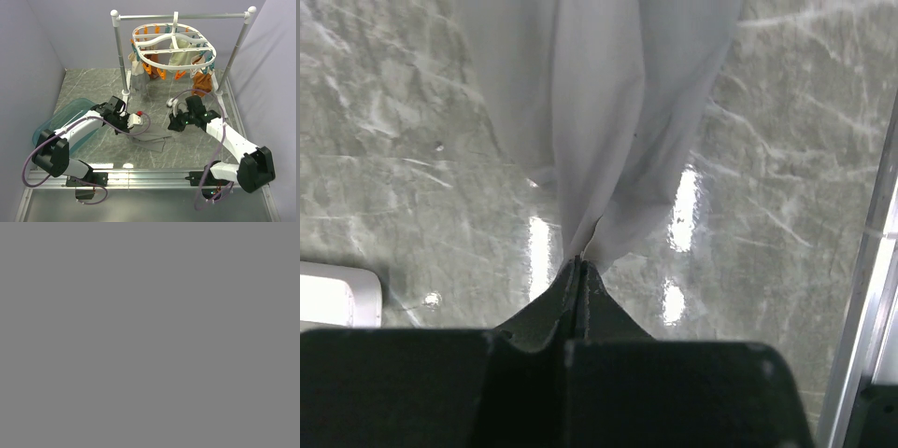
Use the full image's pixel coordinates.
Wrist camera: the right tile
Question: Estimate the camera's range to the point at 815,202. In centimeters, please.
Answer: 21.6

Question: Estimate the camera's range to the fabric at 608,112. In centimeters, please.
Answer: 19.7

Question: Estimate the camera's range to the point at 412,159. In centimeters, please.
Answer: 20.9

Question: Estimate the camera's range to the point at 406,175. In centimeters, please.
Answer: 21.1

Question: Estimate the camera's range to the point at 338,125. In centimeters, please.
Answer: 20.4

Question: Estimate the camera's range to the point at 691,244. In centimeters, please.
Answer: 22.2

